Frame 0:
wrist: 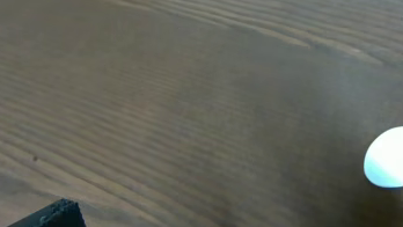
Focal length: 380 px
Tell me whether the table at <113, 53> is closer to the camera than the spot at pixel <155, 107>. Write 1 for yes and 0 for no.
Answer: 0
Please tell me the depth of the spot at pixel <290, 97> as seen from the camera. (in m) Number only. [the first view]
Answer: 0.281
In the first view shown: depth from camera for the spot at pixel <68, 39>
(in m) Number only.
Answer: 0.364
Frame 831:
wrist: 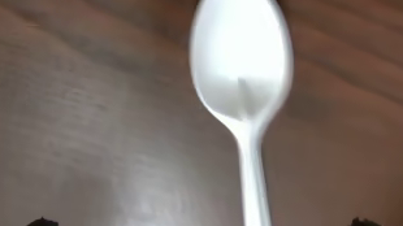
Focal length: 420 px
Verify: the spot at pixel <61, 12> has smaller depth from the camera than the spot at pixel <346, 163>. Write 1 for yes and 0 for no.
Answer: 1
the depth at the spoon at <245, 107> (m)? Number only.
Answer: 0.173
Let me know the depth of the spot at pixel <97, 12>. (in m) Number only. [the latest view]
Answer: 0.163
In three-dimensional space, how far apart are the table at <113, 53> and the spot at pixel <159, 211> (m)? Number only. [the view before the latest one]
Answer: 0.159
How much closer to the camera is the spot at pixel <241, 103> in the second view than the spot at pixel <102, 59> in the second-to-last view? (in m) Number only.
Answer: 0.167
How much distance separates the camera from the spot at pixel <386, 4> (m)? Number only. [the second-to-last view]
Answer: 0.333
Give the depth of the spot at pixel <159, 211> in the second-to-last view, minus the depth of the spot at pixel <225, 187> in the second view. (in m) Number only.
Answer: 0.049
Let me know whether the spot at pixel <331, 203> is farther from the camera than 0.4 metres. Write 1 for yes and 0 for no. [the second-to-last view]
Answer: 0
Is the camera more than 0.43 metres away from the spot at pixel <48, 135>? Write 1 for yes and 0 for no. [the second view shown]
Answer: 0
